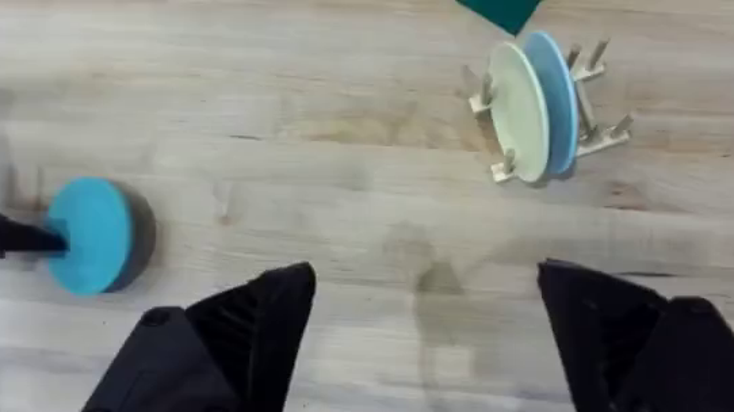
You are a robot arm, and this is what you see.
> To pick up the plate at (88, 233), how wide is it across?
Best guess: 90 millimeters.
